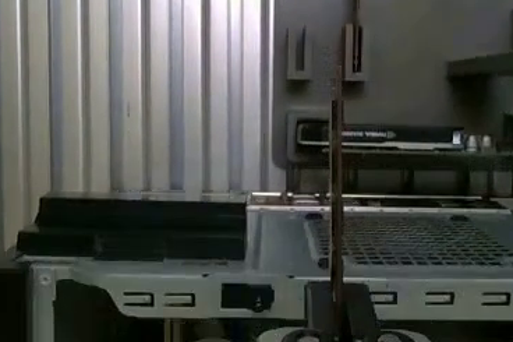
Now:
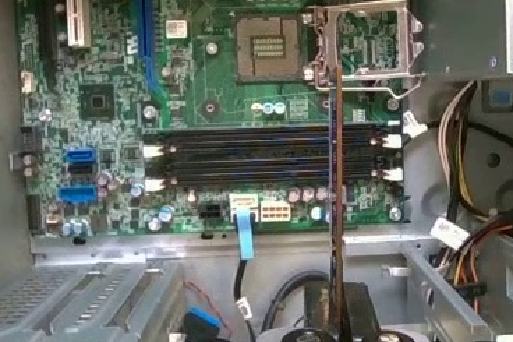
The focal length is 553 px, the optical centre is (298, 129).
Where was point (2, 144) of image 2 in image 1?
out of view
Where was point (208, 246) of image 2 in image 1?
out of view
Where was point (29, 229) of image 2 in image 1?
out of view
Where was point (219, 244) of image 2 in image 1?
out of view
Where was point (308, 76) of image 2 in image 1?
out of view
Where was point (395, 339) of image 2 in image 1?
on the gripper
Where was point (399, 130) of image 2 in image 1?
out of view
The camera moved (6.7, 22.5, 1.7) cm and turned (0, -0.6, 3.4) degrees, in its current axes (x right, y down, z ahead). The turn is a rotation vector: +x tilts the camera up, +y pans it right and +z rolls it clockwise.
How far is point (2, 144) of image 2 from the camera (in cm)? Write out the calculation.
In image 1: out of view, so can't triangulate
Depth by eye ≈ 32.9 cm
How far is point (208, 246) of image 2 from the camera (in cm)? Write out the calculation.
In image 1: out of view, so can't triangulate
Depth by eye ≈ 37.7 cm
